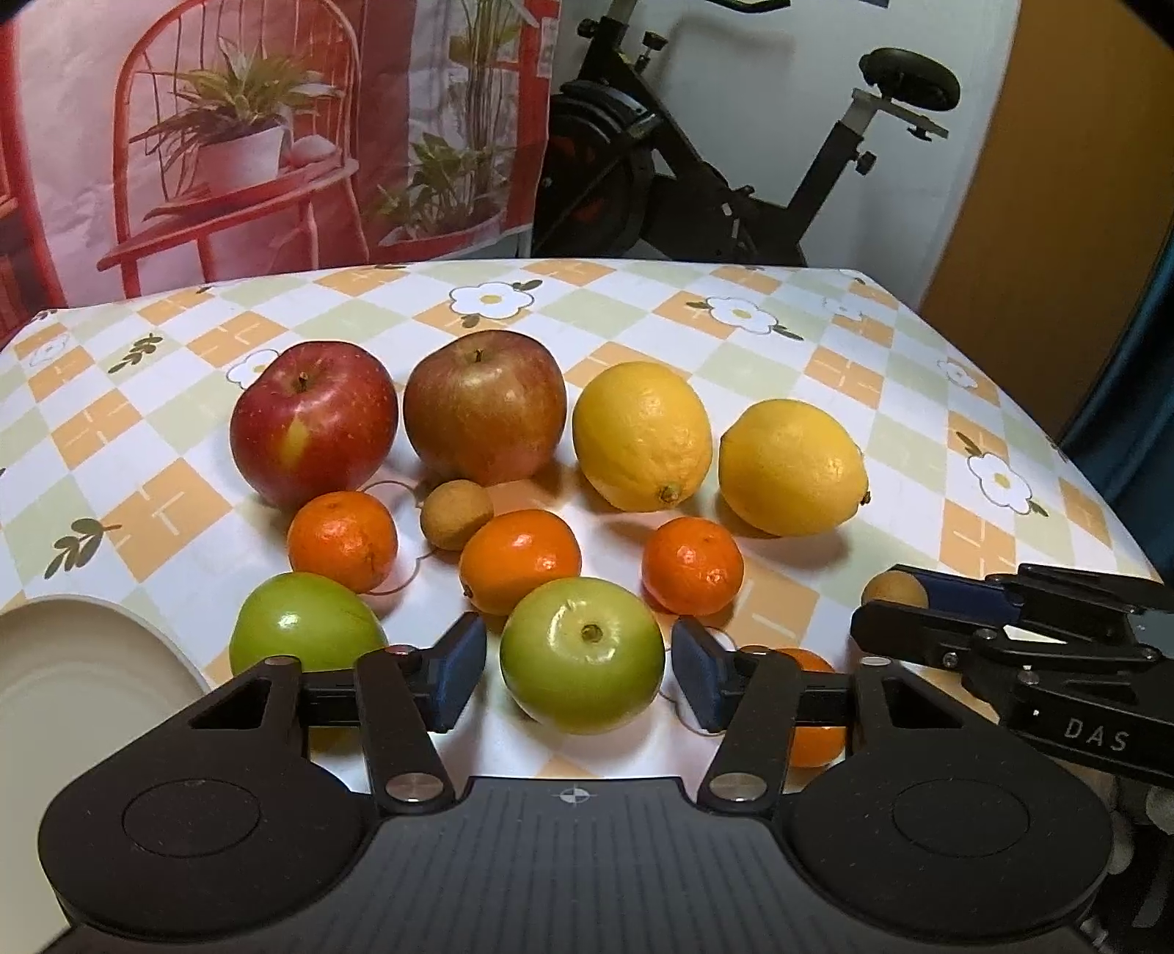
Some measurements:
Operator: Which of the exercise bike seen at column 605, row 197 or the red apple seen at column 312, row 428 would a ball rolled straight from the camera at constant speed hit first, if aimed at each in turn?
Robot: The red apple
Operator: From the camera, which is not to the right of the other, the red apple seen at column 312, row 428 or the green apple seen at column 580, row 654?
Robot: The red apple
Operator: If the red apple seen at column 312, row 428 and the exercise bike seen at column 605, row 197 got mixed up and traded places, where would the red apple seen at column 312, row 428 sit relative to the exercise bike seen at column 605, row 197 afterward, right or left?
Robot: Right
